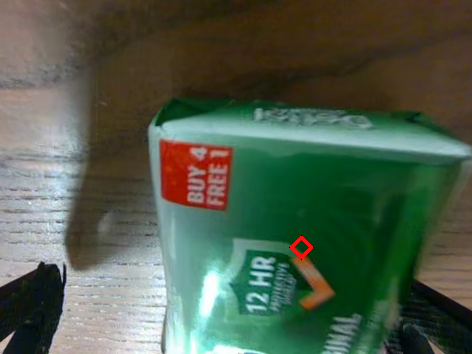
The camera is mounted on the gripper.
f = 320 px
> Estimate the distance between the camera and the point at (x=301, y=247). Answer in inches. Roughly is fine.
2 inches
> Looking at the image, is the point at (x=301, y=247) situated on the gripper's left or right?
right
